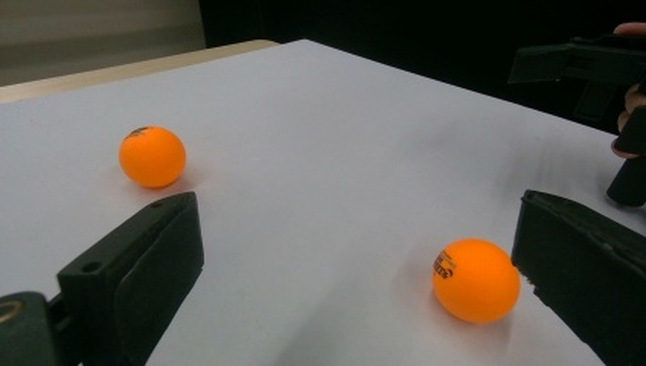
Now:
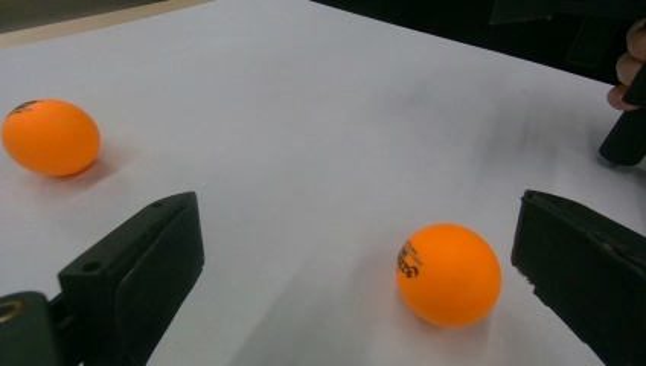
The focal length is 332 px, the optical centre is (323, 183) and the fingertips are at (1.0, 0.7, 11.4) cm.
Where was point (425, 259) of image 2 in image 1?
[458, 263]
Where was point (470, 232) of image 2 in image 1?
[494, 245]
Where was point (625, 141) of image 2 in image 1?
[629, 183]
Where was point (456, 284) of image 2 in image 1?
[483, 283]
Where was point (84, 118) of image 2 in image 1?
[178, 142]
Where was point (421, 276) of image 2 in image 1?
[455, 277]
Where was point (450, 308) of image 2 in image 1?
[478, 304]
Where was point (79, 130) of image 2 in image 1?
[173, 152]
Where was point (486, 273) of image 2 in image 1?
[508, 277]
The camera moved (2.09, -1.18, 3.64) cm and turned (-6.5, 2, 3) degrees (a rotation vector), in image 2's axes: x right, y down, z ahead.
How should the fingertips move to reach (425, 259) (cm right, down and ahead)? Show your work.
Match in image 1: (458, 263)
Lens distortion: small
With the camera's turn undone = (458, 263) rotated by (6.5, -2, -3) degrees = (445, 217)
Shift in y = 217 - 259 = -42 px
Pixels from centre = 217 - 183 = 34 px
Depth = (focal length * move down - pixels from centre * move ahead) / shift = (332 * (-1.18) - 34 * 3.64) / (-42) = (-391.76 - 123.76) / (-42) = -515.52 / (-42) = 12.3 cm
Right of the camera = (x - centre x) * depth / focal length = (425 - 323) * 12.3 / 332 = 3.8 cm
Down from the camera = (y - centre y) * depth / focal length = (259 - 183) * 12.3 / 332 = 2.8 cm
Offset = (right, down, depth) - fingertips = (3.8, 2.8, 12.3) - (1.0, 0.7, 11.4) = (2.8, 2.1, 0.9) cm
Is that point where the fingertips would close? no
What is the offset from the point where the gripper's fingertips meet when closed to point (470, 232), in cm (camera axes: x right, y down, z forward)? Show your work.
Match in image 1: (494, 245)
Lens distortion: small
With the camera's turn undone = (494, 245) rotated by (6.5, -2, -3) degrees = (479, 198)
Shift in y = 198 - 232 = -34 px
Pixels from centre = 198 - 183 = 15 px
Depth = (focal length * move down - pixels from centre * move ahead) / shift = (332 * (-1.18) - 15 * 3.64) / (-34) = (-391.76 - 54.6) / (-34) = -446.36 / (-34) = 13.1 cm
Right of the camera = (x - centre x) * depth / focal length = (470 - 323) * 13.1 / 332 = 5.8 cm
Down from the camera = (y - centre y) * depth / focal length = (232 - 183) * 13.1 / 332 = 1.9 cm
Offset = (right, down, depth) - fingertips = (5.8, 1.9, 13.1) - (1.0, 0.7, 11.4) = (4.8, 1.2, 1.7) cm
Is that point where the fingertips would close? maybe
